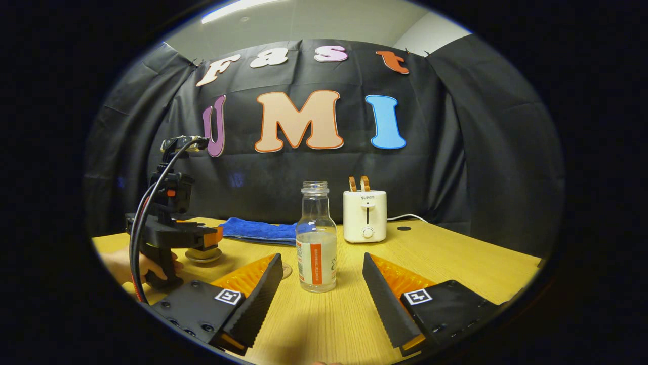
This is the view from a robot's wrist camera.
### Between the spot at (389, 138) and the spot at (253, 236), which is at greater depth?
The spot at (389, 138).

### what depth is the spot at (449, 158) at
651 millimeters.

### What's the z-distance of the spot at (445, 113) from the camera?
649 millimeters.

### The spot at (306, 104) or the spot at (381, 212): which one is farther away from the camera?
The spot at (306, 104).

